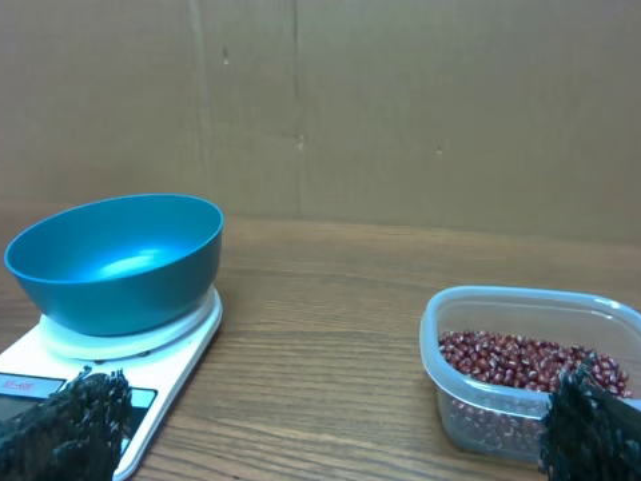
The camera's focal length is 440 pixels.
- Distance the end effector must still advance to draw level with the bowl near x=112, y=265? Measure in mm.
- 301 mm.
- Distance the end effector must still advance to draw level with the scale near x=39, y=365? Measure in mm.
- 187 mm.
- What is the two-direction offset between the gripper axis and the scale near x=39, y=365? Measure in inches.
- The alignment correction needed for the scale near x=39, y=365 in the gripper frame is 9.2 in to the left and 6.1 in down.
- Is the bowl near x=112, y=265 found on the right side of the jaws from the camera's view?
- No
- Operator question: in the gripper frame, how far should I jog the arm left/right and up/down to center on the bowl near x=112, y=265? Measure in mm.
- The sideways and vertical offset from the gripper's axis to the bowl near x=112, y=265 is 227 mm to the left and 128 mm down.
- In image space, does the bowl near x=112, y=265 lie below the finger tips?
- No.
